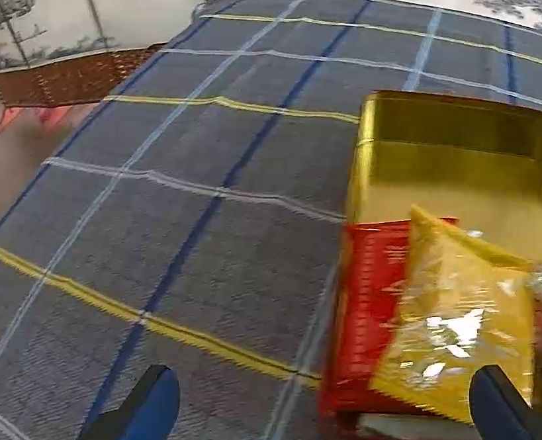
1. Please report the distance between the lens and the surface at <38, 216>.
12.7 in.
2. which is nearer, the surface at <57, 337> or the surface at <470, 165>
The surface at <57, 337>.
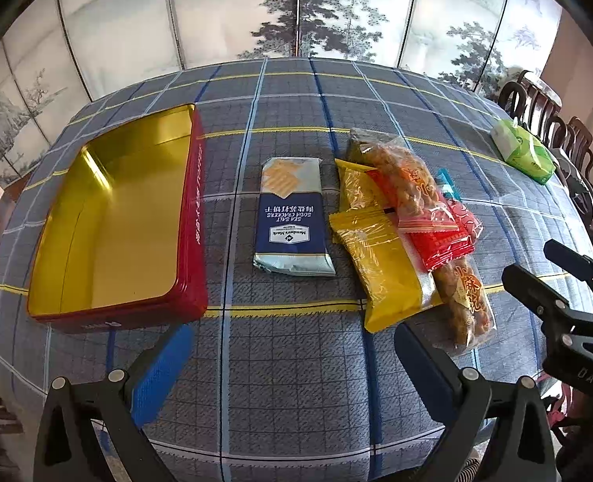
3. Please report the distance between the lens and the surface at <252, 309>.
6.6 in.
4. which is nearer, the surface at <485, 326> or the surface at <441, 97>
The surface at <485, 326>.
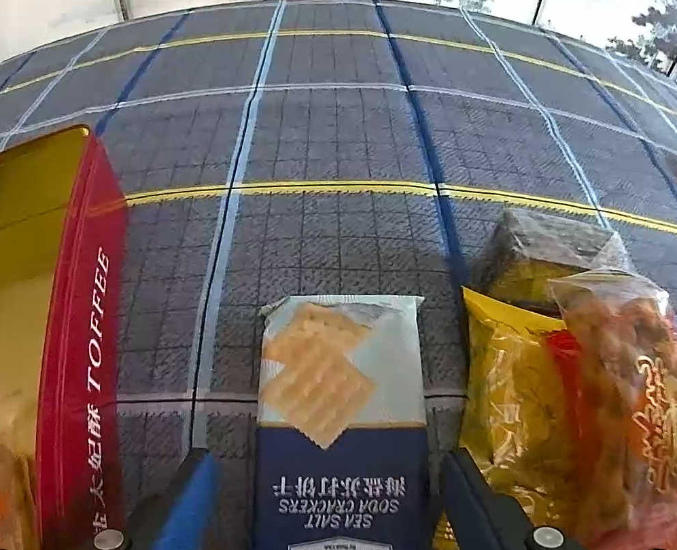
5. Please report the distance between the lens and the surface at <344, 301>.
5.7 in.
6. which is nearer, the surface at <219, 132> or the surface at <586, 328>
The surface at <586, 328>.
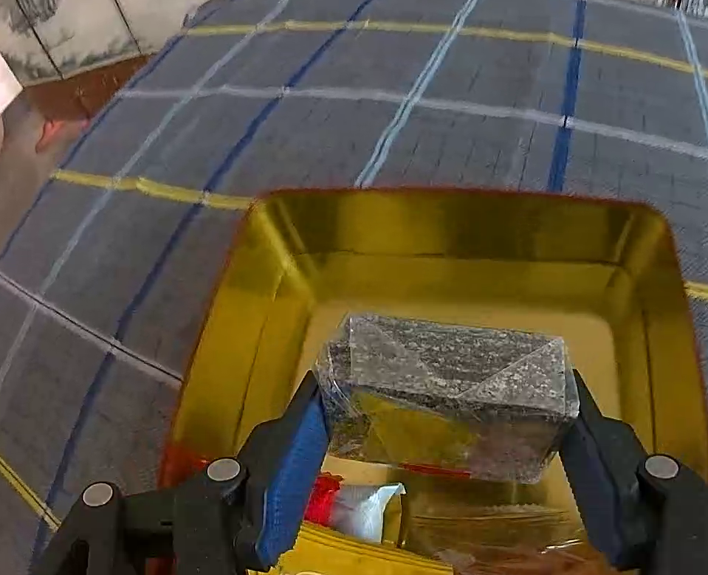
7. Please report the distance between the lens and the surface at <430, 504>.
6.1 in.
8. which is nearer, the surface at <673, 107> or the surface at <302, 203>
The surface at <302, 203>.
